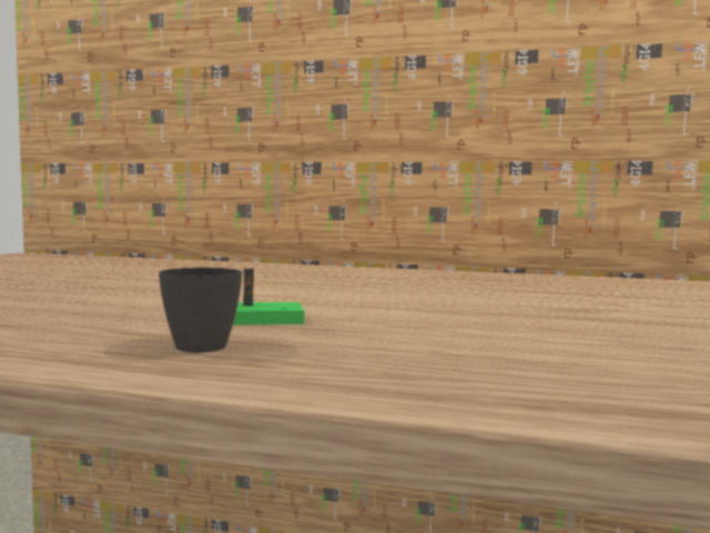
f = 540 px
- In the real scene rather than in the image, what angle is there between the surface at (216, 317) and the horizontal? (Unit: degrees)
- About 77°
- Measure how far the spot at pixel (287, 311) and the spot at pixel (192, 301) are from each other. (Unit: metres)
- About 0.119 metres
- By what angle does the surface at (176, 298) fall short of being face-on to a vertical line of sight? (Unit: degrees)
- About 81°
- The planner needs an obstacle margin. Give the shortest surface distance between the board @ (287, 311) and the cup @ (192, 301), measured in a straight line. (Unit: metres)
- About 0.047 metres
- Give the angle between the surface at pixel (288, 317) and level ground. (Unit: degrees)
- About 89°
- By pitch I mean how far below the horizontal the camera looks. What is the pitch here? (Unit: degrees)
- About 6°
